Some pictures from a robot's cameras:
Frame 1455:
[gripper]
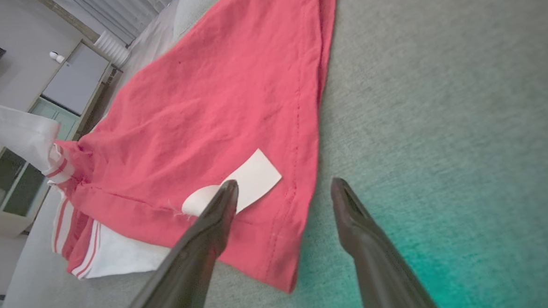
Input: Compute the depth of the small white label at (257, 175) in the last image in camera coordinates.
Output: 13.4 cm
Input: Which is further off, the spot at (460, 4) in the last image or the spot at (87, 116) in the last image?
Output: the spot at (87, 116) in the last image
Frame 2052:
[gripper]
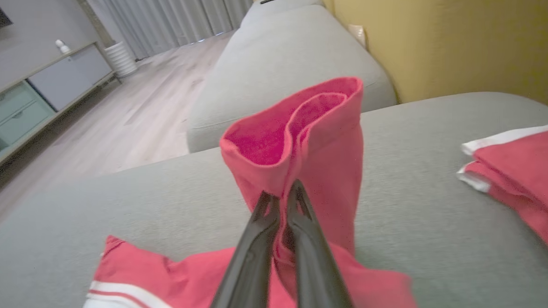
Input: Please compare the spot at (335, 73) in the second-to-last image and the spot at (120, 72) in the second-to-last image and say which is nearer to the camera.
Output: the spot at (335, 73) in the second-to-last image
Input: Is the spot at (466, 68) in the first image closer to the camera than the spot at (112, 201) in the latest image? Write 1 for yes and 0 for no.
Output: 1
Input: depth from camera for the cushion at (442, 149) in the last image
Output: 27.1 cm
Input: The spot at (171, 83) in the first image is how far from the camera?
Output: 20.6 cm
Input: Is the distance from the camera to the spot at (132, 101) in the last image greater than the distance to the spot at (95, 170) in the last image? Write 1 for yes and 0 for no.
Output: 1
